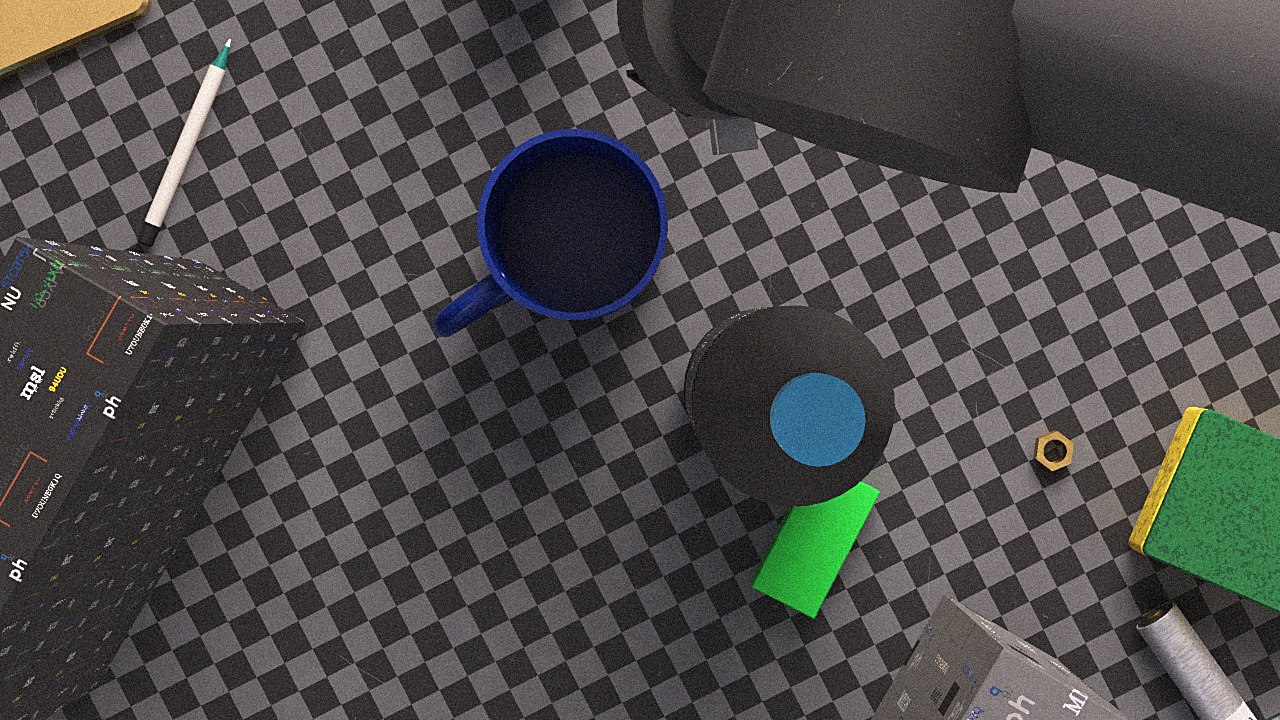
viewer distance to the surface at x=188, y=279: 35.3 inches
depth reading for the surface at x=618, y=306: 35.7 inches
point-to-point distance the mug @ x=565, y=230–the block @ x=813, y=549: 7.3 inches
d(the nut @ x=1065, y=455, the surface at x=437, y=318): 11.7 inches
